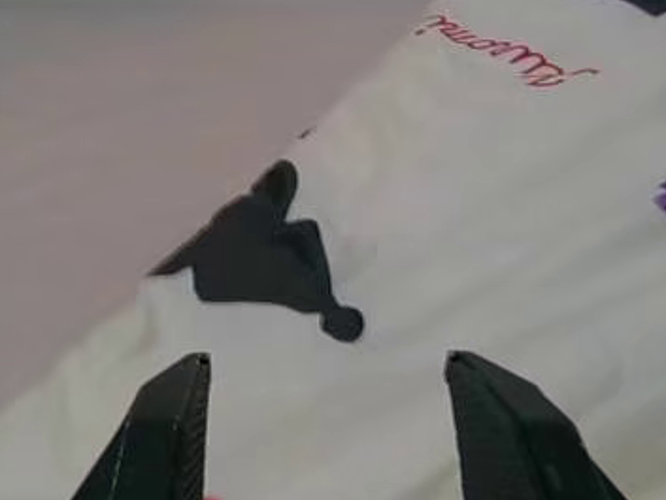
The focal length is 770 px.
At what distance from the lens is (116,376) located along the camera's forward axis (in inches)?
12.54

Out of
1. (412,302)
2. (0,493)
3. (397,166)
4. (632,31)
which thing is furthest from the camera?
(632,31)

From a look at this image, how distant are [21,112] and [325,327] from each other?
65.1cm

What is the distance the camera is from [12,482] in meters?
0.28

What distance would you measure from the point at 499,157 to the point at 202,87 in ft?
1.50

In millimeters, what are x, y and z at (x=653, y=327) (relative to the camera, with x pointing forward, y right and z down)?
(302, 121, 30)

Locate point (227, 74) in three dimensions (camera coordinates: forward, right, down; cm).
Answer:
(81.9, -11.3, -18.6)

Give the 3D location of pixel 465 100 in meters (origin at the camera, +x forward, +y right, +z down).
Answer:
(0.493, 0.081, -0.092)

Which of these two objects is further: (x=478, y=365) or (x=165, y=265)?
(x=165, y=265)

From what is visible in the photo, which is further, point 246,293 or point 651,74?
point 651,74

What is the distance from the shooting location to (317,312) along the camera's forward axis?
33.5cm

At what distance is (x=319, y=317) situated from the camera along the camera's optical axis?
331 millimetres

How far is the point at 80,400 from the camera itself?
1.014 ft

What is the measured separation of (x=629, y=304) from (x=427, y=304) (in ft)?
0.26

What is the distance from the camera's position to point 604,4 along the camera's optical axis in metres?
0.58

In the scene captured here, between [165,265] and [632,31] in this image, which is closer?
[165,265]

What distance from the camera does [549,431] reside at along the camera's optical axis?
87mm

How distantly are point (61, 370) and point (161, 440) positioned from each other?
269 millimetres

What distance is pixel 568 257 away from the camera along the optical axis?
34.7 cm

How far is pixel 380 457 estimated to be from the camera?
10.30 inches

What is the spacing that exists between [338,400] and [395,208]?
13.7cm

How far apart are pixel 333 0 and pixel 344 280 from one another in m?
0.64

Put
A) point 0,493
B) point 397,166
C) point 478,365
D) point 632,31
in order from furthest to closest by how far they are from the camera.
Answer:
1. point 632,31
2. point 397,166
3. point 0,493
4. point 478,365
